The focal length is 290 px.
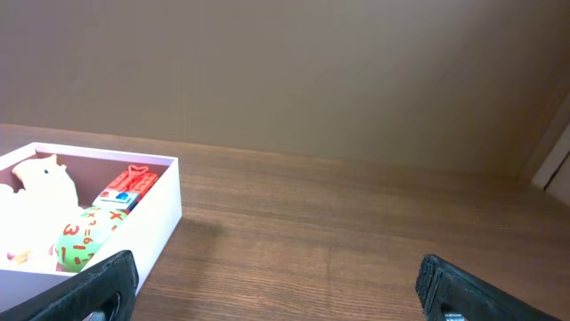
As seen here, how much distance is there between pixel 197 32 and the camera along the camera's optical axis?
54.0 centimetres

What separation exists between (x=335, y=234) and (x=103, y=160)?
32.5cm

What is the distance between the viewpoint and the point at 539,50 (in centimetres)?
52.6

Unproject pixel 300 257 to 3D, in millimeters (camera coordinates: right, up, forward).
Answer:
(23, -122, 361)

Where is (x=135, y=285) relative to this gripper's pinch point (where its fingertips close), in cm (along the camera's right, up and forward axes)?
(-4.9, -0.7, 0.1)

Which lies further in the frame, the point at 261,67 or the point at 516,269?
the point at 261,67

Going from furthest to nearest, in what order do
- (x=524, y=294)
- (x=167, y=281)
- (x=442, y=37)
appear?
(x=442, y=37) → (x=524, y=294) → (x=167, y=281)

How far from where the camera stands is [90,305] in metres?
0.07

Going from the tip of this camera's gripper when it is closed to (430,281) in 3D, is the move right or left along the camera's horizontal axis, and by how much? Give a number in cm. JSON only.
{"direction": "right", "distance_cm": 4.5}

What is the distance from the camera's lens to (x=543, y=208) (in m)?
0.53

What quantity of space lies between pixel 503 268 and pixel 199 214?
41.7 cm

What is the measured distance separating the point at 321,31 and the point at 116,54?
1.317 ft

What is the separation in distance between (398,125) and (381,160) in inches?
3.35

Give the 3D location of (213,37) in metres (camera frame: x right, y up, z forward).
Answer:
(-0.130, 0.229, 0.543)

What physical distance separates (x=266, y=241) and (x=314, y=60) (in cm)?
35.3

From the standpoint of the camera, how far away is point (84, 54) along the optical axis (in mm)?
569

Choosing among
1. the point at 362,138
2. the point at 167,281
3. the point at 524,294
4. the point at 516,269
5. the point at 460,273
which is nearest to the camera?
the point at 460,273

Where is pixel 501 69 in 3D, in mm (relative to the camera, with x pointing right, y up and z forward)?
(417, 172, 543)

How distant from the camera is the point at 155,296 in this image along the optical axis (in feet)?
0.96

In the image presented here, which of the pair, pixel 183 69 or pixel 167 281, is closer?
pixel 167 281

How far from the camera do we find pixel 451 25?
0.52 metres

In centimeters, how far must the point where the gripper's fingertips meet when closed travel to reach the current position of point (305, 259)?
28.0

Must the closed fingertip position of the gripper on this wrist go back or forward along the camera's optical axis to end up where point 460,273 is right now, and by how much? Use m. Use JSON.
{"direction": "back", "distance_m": 0.018}

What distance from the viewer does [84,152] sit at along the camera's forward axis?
14.52 inches

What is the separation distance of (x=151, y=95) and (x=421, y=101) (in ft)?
1.81

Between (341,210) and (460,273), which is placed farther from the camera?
(341,210)

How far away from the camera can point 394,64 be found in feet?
1.80
